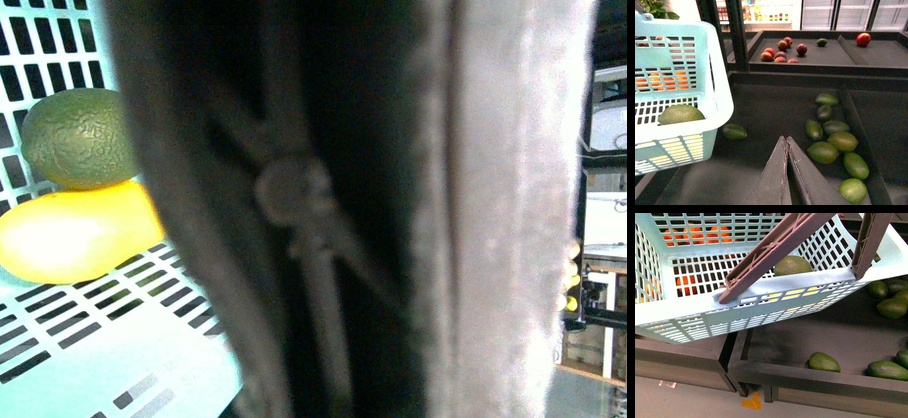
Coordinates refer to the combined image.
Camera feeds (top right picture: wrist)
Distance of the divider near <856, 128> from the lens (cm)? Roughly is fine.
Its depth is about 60 centimeters.
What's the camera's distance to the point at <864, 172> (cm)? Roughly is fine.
Estimated at 47 centimeters.
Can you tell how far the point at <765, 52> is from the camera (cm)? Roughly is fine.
Looks like 111 centimeters.
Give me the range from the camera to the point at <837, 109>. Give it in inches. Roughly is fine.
Approximately 29 inches.
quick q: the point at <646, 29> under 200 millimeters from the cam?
No
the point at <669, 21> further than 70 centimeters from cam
No
